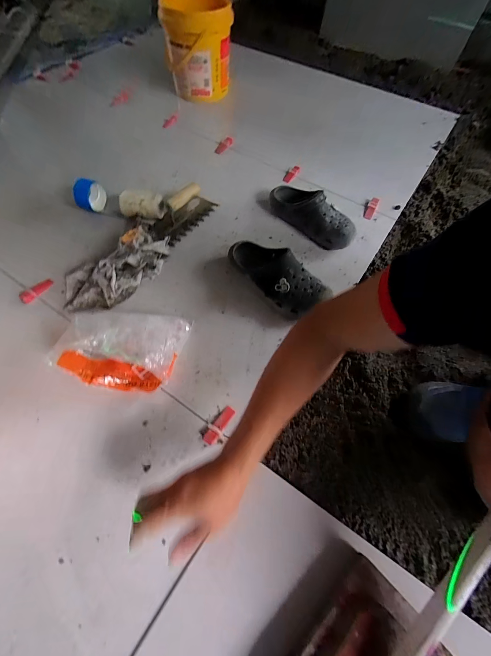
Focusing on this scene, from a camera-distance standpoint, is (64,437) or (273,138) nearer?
(64,437)

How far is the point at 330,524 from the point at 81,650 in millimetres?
387

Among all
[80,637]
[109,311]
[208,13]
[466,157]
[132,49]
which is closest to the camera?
[80,637]

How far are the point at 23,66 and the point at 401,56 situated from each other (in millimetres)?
1878

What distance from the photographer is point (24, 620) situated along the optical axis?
39.0 cm

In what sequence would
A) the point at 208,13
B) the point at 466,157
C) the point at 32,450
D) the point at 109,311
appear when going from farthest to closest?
the point at 466,157 → the point at 208,13 → the point at 109,311 → the point at 32,450

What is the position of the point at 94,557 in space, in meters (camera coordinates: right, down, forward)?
(-0.224, 0.342, 0.419)

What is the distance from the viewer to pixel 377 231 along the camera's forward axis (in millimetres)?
786

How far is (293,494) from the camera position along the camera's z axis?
1.543 feet

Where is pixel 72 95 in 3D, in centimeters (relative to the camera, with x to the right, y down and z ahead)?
(-71.0, -95.3, 115.6)

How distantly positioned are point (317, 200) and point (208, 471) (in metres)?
0.647

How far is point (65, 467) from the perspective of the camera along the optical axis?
19.13 inches

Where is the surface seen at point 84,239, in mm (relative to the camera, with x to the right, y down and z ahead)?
(-412, -226, 721)

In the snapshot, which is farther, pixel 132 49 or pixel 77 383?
pixel 132 49

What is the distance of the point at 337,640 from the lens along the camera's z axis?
1.145ft

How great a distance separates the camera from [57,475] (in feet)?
1.571

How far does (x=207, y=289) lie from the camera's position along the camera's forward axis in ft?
2.197

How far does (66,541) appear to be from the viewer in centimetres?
43.1

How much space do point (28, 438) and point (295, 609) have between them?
0.507 metres

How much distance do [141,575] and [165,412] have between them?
0.766 ft

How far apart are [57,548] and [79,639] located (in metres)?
0.117

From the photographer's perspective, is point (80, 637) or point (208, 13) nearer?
point (80, 637)

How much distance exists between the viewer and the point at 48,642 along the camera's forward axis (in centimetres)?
38.1
